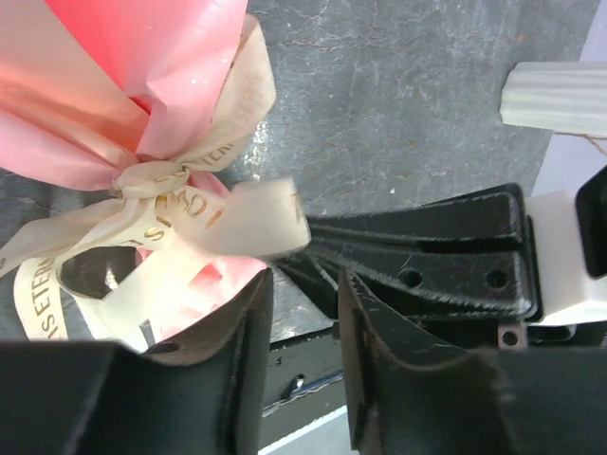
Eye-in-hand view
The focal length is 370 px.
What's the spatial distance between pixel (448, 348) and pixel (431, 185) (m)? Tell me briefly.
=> Looks like 0.390 m.
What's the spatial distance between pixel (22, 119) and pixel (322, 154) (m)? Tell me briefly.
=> Looks like 0.211 m.
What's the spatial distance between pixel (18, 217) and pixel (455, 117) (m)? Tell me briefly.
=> Looks like 0.416 m.
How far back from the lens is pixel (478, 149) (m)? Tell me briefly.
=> Estimated at 0.491 m.
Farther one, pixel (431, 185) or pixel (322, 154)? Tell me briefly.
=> The farther one is pixel (431, 185).
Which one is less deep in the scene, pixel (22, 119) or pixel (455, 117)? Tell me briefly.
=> Pixel (22, 119), it seems.
